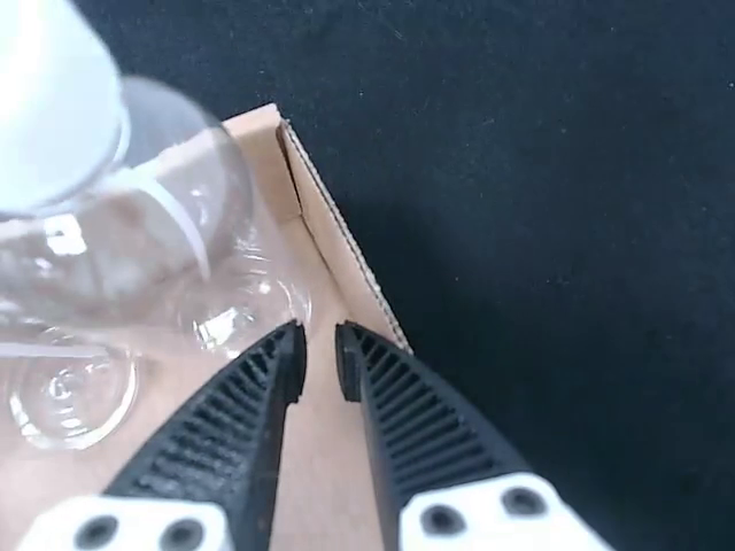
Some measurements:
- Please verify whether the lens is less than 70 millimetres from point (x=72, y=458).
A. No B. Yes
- A
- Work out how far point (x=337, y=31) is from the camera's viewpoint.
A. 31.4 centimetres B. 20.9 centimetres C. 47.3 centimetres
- B
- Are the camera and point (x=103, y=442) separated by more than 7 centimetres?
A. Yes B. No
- A
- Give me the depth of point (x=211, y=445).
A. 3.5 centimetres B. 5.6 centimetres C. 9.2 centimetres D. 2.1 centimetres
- C
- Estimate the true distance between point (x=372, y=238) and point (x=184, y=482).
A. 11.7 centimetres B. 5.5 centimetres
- A
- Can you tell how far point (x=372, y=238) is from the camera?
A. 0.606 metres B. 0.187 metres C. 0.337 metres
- B
